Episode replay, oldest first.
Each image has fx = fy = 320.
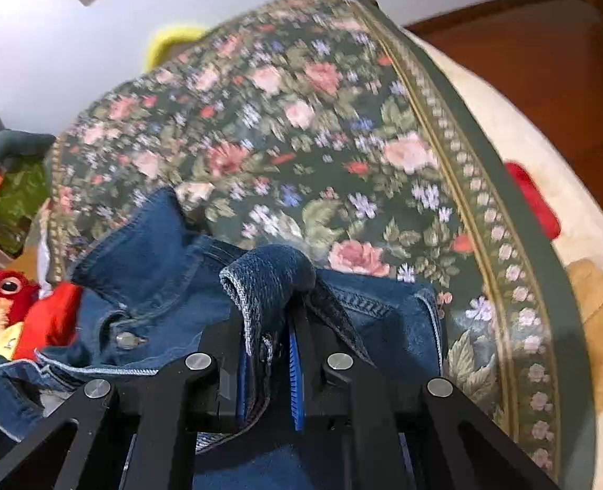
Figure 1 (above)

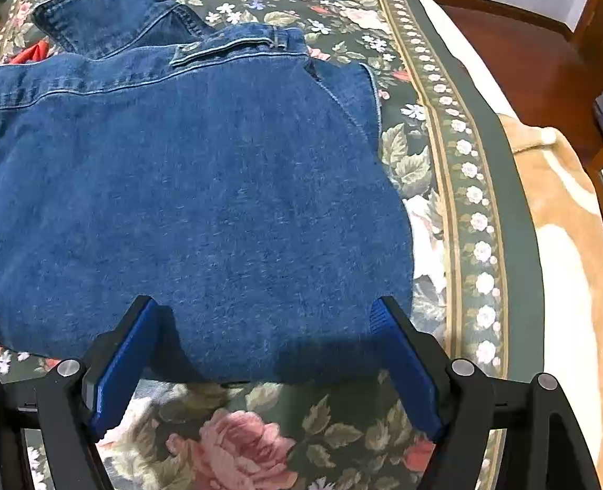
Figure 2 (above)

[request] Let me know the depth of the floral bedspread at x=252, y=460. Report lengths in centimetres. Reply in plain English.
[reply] The floral bedspread at x=252, y=460 lies at roughly 12.1 centimeters from the camera.
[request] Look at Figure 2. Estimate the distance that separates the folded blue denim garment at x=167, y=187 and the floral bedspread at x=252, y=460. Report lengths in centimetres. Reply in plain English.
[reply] The actual distance between the folded blue denim garment at x=167, y=187 and the floral bedspread at x=252, y=460 is close to 13.7 centimeters.
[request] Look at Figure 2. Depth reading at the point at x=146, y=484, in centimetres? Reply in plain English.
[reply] The camera depth at the point at x=146, y=484 is 10.2 centimeters.
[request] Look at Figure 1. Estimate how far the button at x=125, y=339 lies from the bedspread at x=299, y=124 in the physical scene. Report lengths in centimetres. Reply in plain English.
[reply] The direct distance between the bedspread at x=299, y=124 and the button at x=125, y=339 works out to 29.9 centimeters.
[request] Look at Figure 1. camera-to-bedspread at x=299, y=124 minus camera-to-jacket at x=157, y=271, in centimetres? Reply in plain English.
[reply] Along the viewing axis, the bedspread at x=299, y=124 lies beyond the jacket at x=157, y=271 by 11.9 centimeters.
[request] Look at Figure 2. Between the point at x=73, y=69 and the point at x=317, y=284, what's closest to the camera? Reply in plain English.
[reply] Between the point at x=317, y=284 and the point at x=73, y=69, the nearer to the camera turns out to be the point at x=317, y=284.
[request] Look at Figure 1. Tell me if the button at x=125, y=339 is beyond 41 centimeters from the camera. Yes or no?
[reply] No.
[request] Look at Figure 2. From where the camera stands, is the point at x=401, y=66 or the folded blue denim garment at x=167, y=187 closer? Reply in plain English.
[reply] Out of the point at x=401, y=66 and the folded blue denim garment at x=167, y=187, closest to the camera is the folded blue denim garment at x=167, y=187.
